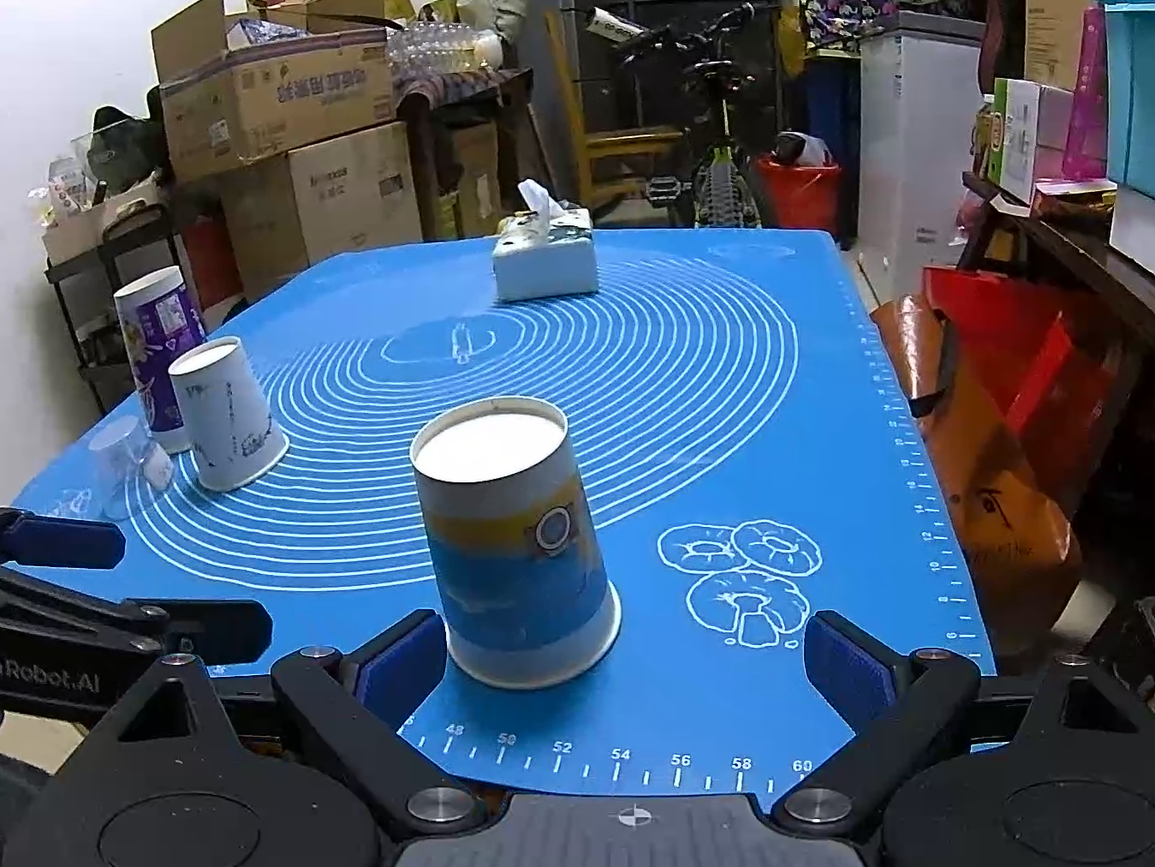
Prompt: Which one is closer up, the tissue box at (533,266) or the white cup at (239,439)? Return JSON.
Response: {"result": "white cup"}

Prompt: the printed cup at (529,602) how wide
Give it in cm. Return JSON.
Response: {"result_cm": 5.4}

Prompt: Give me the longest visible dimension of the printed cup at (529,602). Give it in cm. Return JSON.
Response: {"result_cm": 10.0}

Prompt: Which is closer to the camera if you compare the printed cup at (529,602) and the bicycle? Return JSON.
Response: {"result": "printed cup"}

